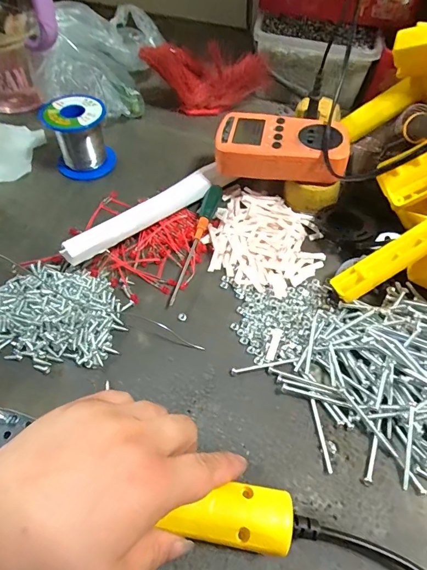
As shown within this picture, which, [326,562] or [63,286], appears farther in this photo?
[63,286]

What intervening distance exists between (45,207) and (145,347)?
0.191 m

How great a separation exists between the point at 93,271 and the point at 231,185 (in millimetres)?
186

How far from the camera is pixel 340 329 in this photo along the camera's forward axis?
0.310 meters

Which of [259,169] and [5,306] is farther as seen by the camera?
[259,169]

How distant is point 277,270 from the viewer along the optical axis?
356 millimetres

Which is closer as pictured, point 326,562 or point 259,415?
point 326,562

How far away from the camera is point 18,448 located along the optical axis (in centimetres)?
18.8

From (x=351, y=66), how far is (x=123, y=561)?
0.563m

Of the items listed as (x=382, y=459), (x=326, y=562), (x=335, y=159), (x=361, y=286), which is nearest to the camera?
(x=326, y=562)

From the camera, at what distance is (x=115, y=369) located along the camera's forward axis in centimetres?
29.7

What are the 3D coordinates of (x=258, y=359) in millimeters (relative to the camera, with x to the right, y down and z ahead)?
(37, 60, 304)

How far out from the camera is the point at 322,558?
0.234 m

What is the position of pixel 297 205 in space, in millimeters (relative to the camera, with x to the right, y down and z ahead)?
(87, -83, 392)

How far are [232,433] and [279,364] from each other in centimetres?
6.5

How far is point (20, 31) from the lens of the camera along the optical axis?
1.432ft

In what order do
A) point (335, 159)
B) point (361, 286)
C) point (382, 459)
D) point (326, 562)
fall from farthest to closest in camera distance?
point (335, 159)
point (361, 286)
point (382, 459)
point (326, 562)

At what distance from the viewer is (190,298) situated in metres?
0.341

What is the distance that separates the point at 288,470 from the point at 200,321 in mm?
134

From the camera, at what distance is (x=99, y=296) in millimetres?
324

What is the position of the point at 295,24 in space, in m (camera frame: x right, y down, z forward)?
(0.118, -0.375, 0.542)

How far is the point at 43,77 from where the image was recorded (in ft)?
1.503

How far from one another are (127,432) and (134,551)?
0.180 feet
